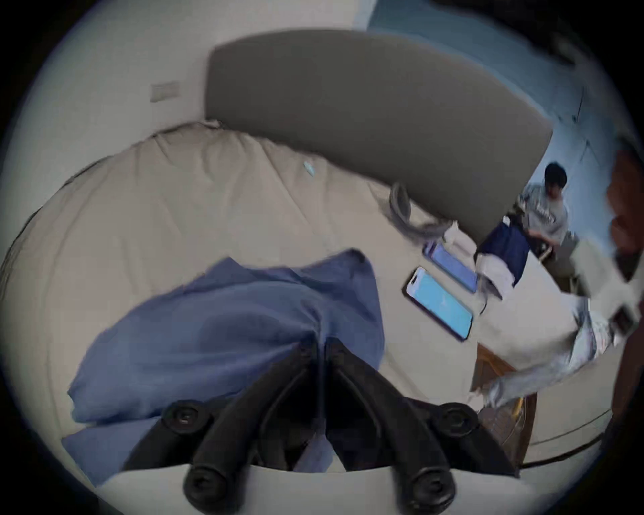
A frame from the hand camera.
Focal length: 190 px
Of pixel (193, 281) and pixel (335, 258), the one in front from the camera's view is pixel (193, 281).
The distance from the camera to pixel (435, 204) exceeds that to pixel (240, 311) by 0.289m.
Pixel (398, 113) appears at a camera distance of 0.392m.
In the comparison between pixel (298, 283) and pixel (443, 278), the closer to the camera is pixel (298, 283).
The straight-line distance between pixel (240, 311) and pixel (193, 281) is 0.089m.
